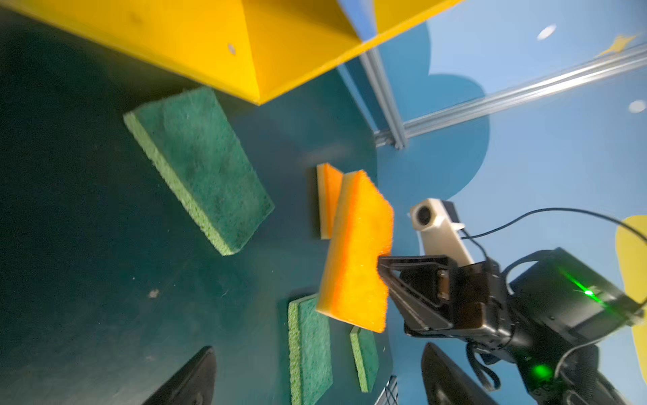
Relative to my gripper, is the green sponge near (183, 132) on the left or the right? Left
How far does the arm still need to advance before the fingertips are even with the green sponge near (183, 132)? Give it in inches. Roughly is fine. 4in
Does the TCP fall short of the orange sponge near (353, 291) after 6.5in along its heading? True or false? False
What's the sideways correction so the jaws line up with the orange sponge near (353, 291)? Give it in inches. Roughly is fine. Right by 1in
